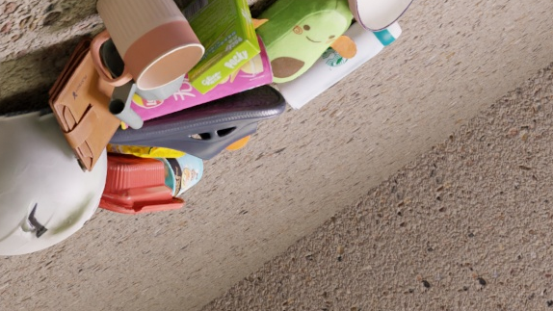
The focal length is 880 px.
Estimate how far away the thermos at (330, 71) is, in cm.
149.5
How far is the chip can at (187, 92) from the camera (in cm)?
117.0
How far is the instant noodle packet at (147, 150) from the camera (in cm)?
135.2
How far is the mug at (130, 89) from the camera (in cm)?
107.7
